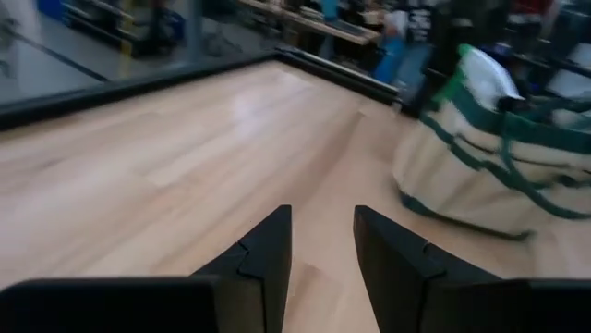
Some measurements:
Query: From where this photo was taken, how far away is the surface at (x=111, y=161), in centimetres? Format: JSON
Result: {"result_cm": 28.5}
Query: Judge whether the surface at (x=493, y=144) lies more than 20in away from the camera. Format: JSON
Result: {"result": false}
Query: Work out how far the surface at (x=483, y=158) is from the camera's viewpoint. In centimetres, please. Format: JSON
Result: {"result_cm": 27.6}
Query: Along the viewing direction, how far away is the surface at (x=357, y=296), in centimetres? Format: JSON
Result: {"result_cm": 23.7}
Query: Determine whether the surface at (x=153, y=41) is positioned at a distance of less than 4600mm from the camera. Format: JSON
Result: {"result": true}
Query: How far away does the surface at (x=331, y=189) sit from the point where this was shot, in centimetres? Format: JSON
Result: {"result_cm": 34.6}
